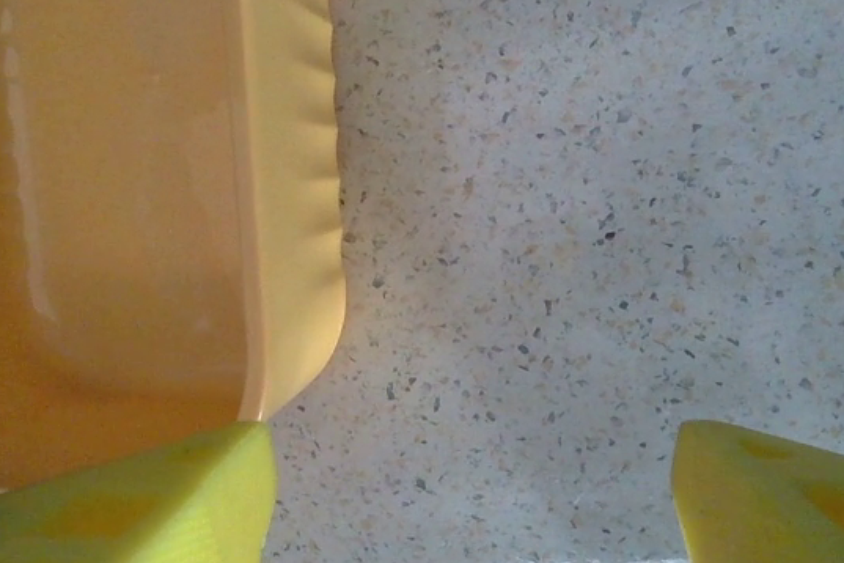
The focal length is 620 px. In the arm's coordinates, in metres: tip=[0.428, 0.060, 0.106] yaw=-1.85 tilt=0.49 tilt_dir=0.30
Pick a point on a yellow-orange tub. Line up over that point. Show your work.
Yellow-orange tub: pixel (131, 154)
Spot straight below the gripper: (560, 322)
Offset right in the image ≈ -0.147 m
Offset up in the image ≈ 0.053 m
Image right, in the arm's axes = (cos(yaw), sin(yaw)) = (cos(-1.85), sin(-1.85)) = (-0.276, -0.961)
Image up, in the arm's axes = (-sin(yaw), cos(yaw)) = (0.961, -0.276)
Move = offset right × image right + offset up × image up = -0.147 × (-0.276, -0.961) + 0.053 × (0.961, -0.276) = (0.092, 0.127) m
Goal = tip + move = (0.428, 0.060) + (0.092, 0.127) = (0.520, 0.187) m
Length of the move = √(0.092² + 0.127²) = 0.157 m
Lined up before moving (within 0.02 m)? 0.157 ≥ 0.02, so no
